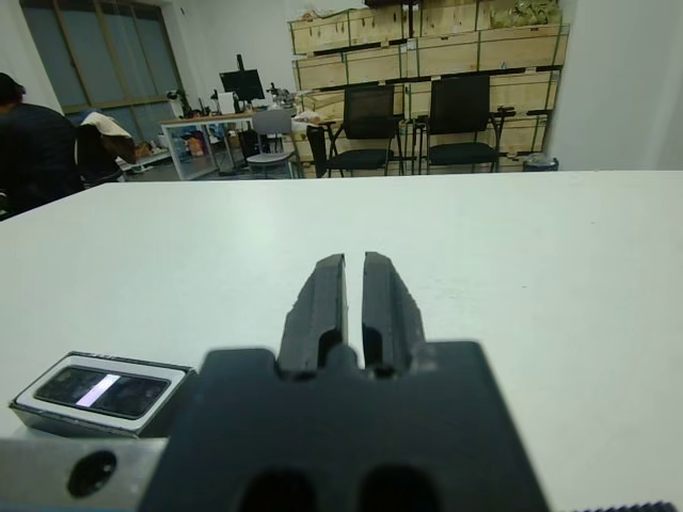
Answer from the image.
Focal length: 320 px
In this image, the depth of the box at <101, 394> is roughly 0.2 m.
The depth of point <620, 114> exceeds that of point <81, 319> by 1.6 m.
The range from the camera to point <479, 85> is 2.1 m.
